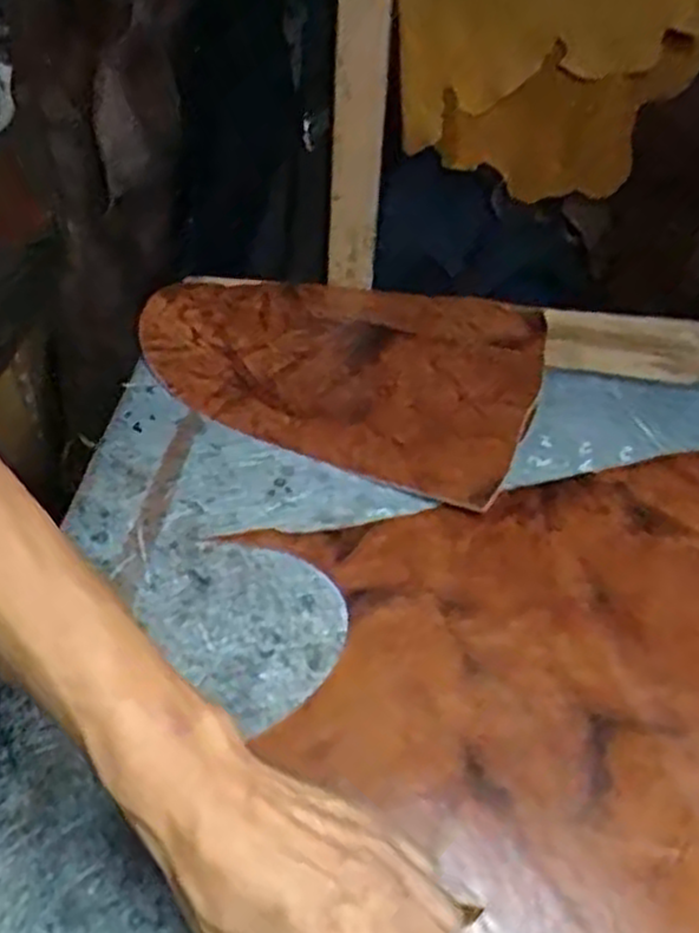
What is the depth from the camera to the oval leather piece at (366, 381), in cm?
65.5
